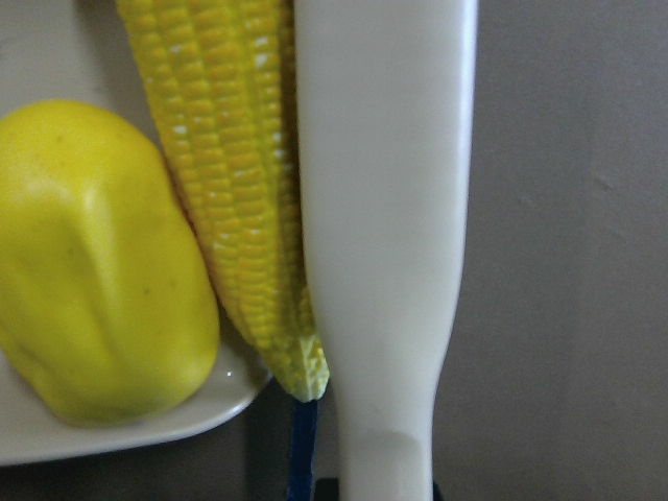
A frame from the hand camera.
Q1. How far does the corn located at (241, 157) lie from the point of view of this shot?
(A) 0.122 m
(B) 0.076 m
(C) 0.047 m
(D) 0.029 m
A1. A

Q2. Is the surface at (237, 110) nearer than 0.2 m to the camera or not?
(A) No
(B) Yes
A2. B

Q3. Depth to the surface at (646, 362), please.
(A) 0.730 m
(B) 0.109 m
(C) 0.388 m
(D) 0.206 m
A3. D

Q4. Out of the surface at (442, 161) and the surface at (282, 283), which is closer in?
(A) the surface at (442, 161)
(B) the surface at (282, 283)
A4. A

